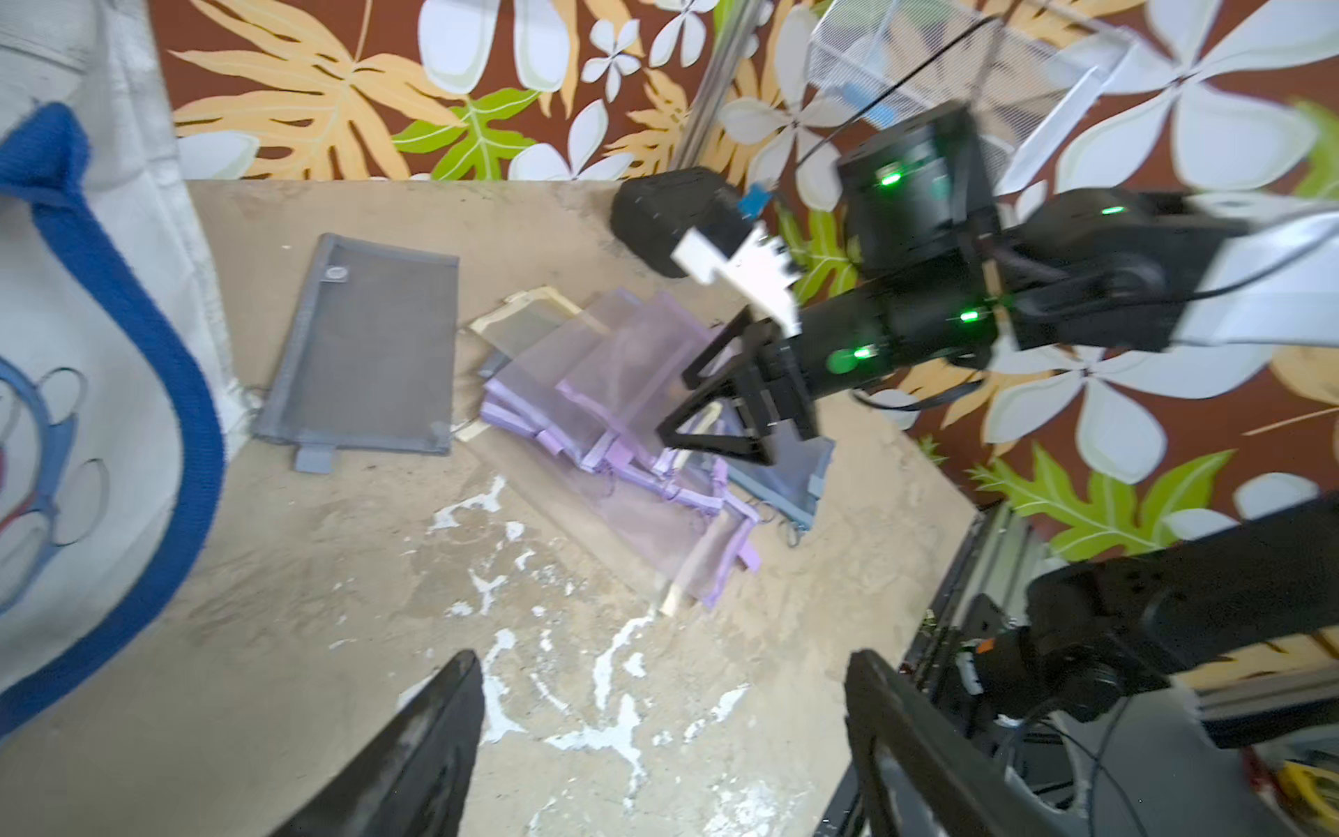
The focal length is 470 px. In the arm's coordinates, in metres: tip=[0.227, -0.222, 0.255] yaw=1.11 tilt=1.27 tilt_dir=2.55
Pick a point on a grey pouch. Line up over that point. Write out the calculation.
Grey pouch: at (368, 342)
Spot straight below the gripper: (488, 818)
Error right in the image ≈ -0.176 m
Error up in the image ≈ 0.287 m
Image right, in the arm's axes = (cos(yaw), sin(yaw)) = (cos(1.11), sin(1.11)) = (0.445, 0.896)
Image up, in the arm's axes = (-sin(yaw), cos(yaw)) = (-0.896, 0.445)
Move = error right × image right + error up × image up = -0.176 × (0.445, 0.896) + 0.287 × (-0.896, 0.445) = (-0.335, -0.030) m
Target = tip + move = (0.227, -0.222) + (-0.335, -0.030) = (-0.108, -0.252) m
Distance to move = √((-0.335)² + (-0.030)²) = 0.336 m
Lined up already (within 0.02 m)? 0.336 ≥ 0.02, so no
